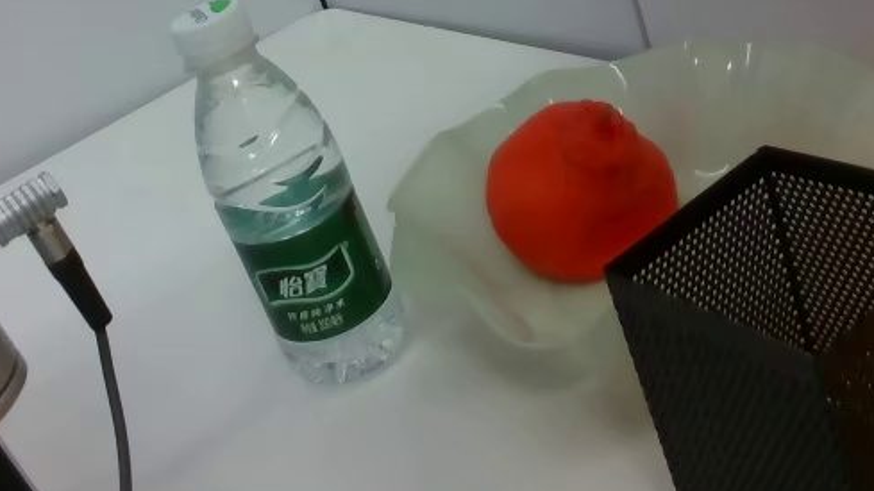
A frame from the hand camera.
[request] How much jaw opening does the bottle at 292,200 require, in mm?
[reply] roughly 59 mm
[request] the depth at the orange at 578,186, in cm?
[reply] roughly 47.0 cm
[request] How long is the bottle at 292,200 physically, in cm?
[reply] roughly 17.8 cm
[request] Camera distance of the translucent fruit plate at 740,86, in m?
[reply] roughly 0.517 m
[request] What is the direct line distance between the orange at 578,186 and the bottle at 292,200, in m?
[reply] roughly 0.125 m
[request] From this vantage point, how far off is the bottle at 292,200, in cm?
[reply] roughly 45.0 cm
